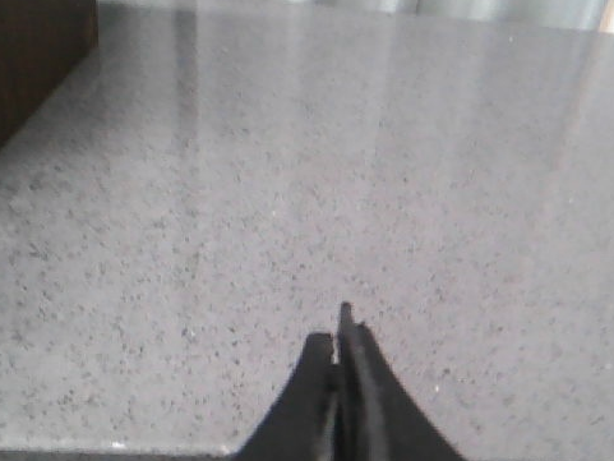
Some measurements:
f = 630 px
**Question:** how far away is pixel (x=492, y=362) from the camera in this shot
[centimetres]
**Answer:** 29.4 cm, roughly.

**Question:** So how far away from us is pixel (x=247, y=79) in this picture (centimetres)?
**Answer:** Estimated at 54.2 cm.

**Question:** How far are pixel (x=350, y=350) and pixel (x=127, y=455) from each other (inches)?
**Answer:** Just about 6.7 in.

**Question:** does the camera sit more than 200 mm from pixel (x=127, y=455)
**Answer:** Yes.

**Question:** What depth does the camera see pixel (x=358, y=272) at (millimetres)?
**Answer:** Maybe 340 mm.

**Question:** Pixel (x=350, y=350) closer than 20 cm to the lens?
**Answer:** Yes.

